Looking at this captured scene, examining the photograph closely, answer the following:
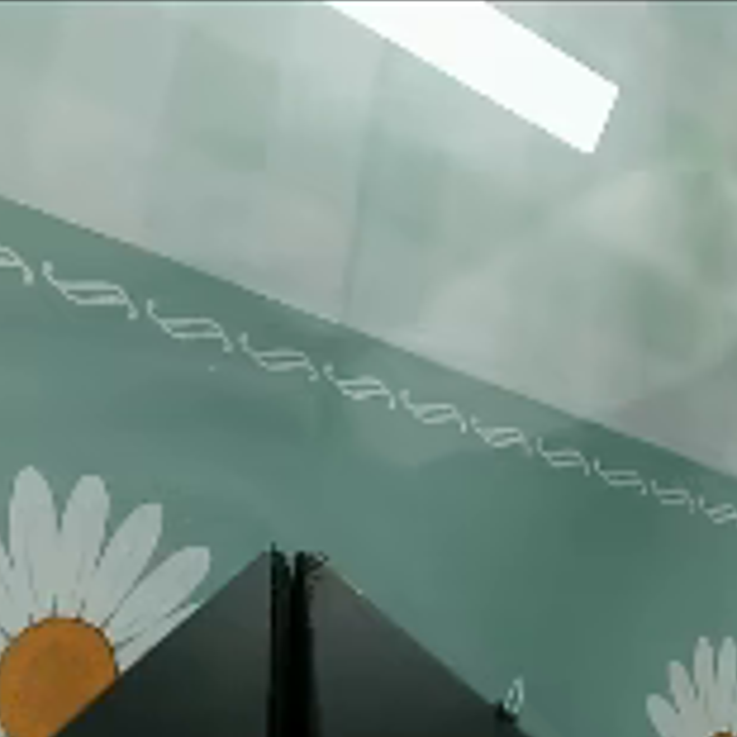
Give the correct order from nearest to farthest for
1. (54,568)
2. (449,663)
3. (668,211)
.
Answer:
(54,568) < (449,663) < (668,211)

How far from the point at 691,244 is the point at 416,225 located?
0.552 ft

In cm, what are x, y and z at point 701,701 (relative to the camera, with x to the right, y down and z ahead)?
(14.3, 14.3, 49.4)

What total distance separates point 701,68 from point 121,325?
0.338 meters

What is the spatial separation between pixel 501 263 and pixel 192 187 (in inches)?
5.48

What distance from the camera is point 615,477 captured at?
479 millimetres

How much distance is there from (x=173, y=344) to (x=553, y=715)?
0.210 metres

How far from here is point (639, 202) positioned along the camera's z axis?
511 millimetres

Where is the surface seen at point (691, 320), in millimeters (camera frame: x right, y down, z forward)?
(145, -21, 525)

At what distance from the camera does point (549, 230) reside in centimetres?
47.0

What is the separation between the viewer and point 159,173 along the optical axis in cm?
35.8

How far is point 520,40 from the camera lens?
1.554ft

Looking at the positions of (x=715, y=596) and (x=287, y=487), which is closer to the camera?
(x=287, y=487)

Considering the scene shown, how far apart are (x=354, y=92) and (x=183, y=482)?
0.517 ft

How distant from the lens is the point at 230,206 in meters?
0.373

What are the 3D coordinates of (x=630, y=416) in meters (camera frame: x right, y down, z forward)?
(0.110, 0.020, 0.489)

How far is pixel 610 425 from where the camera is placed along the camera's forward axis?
0.481 m

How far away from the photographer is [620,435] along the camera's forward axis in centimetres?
48.4

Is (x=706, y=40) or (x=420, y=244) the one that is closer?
(x=420, y=244)

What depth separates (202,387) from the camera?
35.7 centimetres

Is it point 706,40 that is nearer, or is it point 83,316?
point 83,316

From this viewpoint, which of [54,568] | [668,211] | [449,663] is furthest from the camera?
[668,211]

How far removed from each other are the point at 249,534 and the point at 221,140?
0.422 ft
